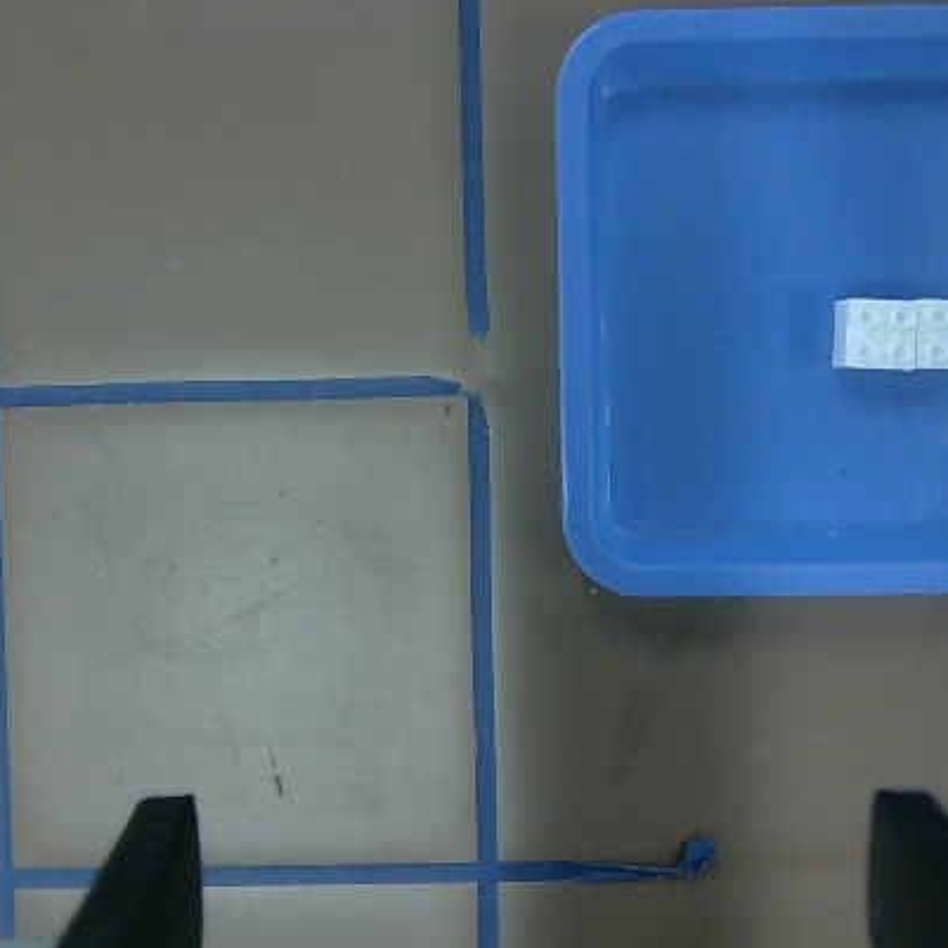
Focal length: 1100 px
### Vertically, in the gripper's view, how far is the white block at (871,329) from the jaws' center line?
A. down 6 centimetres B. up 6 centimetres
B

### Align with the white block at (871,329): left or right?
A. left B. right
B

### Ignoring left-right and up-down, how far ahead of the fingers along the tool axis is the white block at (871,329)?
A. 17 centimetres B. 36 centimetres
B

